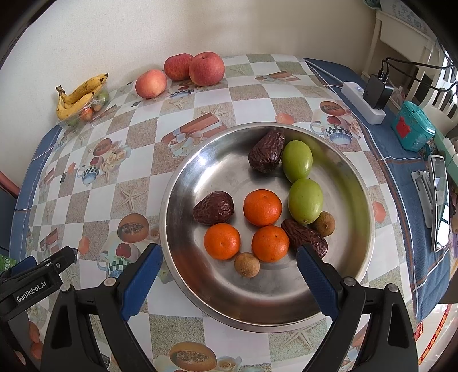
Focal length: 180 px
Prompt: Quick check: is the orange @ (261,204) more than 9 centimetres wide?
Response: No.

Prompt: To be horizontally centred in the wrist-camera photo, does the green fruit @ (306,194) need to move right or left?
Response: Left.

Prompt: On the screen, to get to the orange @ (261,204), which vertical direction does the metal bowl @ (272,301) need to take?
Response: Up.

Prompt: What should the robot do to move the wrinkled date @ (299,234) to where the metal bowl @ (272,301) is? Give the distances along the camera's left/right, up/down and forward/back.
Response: 2.5 centimetres left, 6.9 centimetres down, 0.7 centimetres back.

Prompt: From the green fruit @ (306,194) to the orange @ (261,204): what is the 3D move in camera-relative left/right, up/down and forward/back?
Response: 4.4 centimetres left, 1.0 centimetres down, 0.8 centimetres forward.

